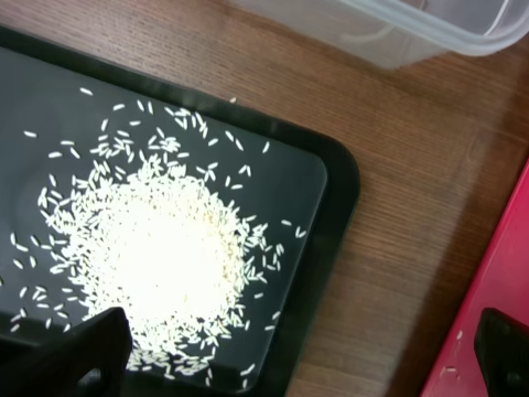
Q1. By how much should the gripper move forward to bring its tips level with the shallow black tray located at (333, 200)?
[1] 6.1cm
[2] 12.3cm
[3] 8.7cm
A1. [2]

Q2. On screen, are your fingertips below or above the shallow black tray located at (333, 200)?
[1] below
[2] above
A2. [1]

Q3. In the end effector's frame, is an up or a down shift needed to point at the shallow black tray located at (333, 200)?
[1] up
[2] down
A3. [2]

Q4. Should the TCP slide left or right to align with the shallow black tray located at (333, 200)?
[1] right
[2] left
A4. [1]

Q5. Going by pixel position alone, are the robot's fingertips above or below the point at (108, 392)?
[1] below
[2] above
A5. [2]

